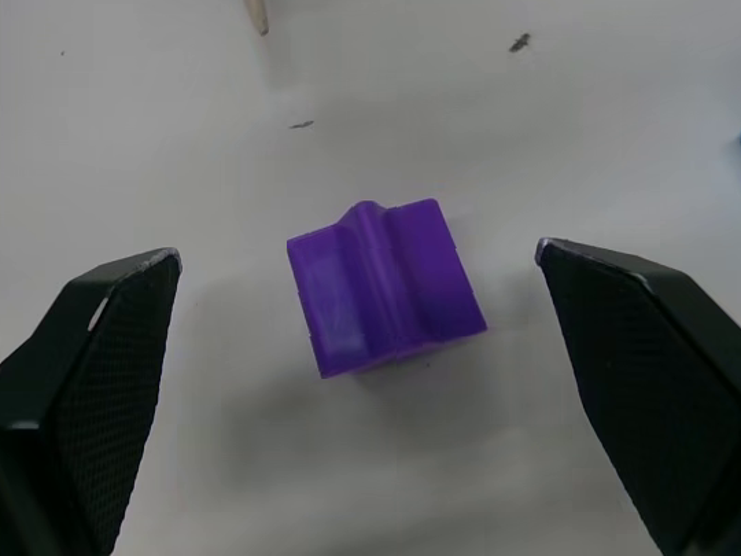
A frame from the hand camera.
> What depth would a depth sensor at the camera report for the purple block located at x=387, y=286? Roughly is fine. Tell me briefly.
I'd estimate 4 in.
> Is the breadth of the purple block located at x=387, y=286 smaller than 0.52 in?
nope
